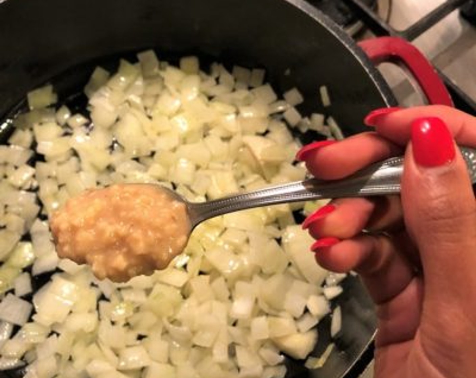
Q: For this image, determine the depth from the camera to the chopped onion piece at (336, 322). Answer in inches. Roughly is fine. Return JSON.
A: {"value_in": 19}
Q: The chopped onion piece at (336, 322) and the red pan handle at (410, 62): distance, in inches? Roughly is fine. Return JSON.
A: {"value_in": 5}
